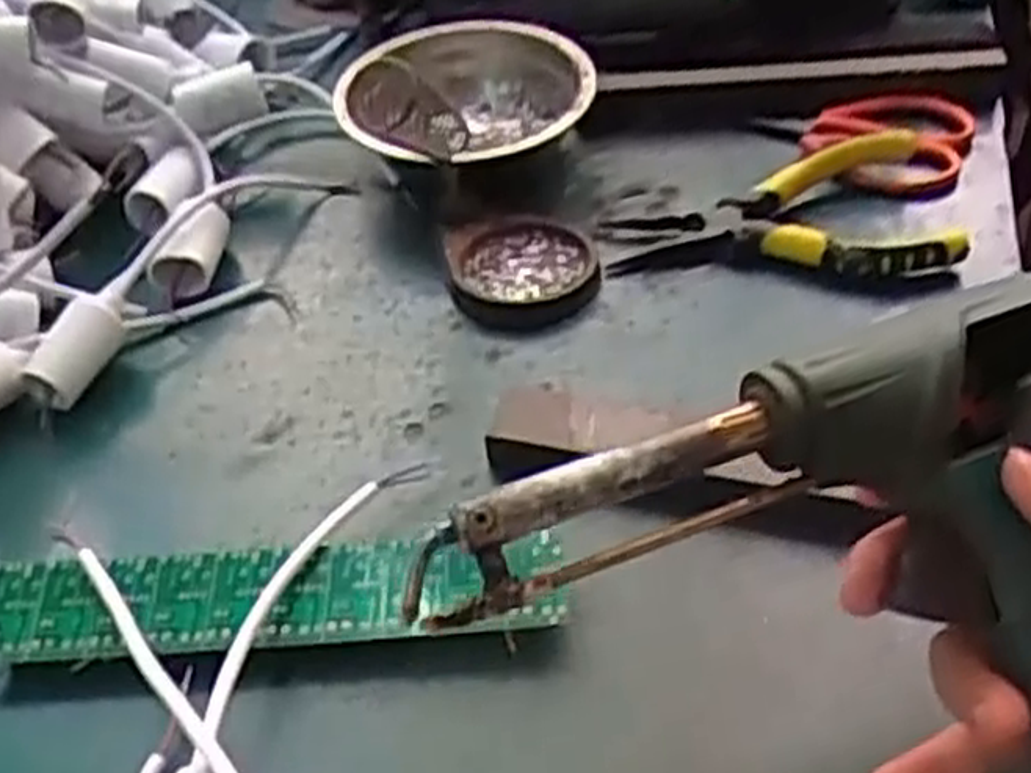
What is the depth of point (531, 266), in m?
0.524
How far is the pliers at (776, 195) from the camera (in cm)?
53.8
